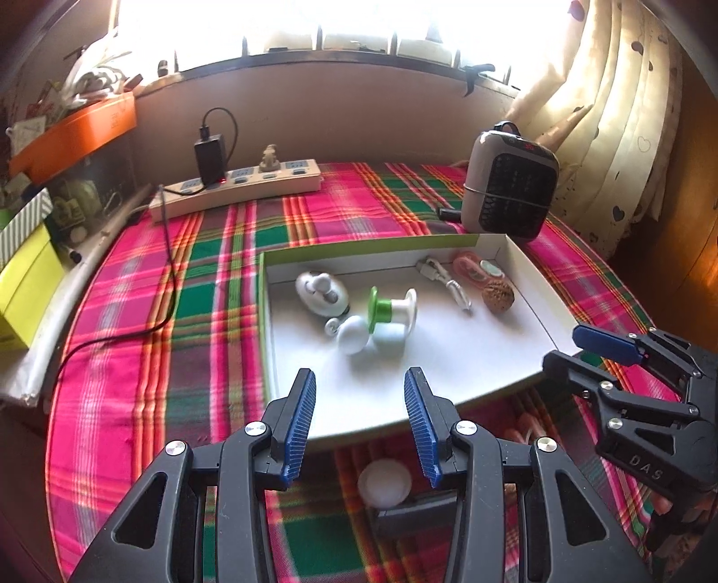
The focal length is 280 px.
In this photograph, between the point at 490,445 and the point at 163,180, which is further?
the point at 163,180

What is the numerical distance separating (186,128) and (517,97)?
2.140ft

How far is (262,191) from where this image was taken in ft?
1.09

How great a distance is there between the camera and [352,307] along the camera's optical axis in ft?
0.71

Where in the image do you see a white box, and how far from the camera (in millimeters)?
(263, 314), 166 millimeters

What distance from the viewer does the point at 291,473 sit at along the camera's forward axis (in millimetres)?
69

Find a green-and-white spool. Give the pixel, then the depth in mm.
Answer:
(391, 310), 187 mm

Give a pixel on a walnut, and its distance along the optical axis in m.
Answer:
[497, 297], 0.213 m

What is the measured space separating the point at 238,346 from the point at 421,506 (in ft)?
0.52

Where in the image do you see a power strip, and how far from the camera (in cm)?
(238, 189), 31.9 cm

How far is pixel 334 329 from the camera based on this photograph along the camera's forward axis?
0.20 m

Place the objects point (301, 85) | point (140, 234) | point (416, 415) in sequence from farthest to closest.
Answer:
point (301, 85), point (140, 234), point (416, 415)

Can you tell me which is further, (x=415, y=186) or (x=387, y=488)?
(x=415, y=186)

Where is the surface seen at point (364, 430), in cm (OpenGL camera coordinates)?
(0.3, -5.9, -12.1)

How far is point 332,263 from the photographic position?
0.748 ft

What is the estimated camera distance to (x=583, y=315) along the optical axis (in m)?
0.23

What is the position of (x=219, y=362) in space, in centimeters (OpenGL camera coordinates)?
(-9.9, -4.1, -17.6)

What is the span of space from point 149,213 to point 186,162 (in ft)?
0.54

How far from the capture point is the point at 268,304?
201 mm

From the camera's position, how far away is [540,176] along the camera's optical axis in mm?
236

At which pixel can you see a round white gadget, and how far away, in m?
(321, 292), 0.197 m

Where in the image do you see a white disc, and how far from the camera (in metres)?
(385, 482), 0.119 metres

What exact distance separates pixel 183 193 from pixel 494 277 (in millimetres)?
396
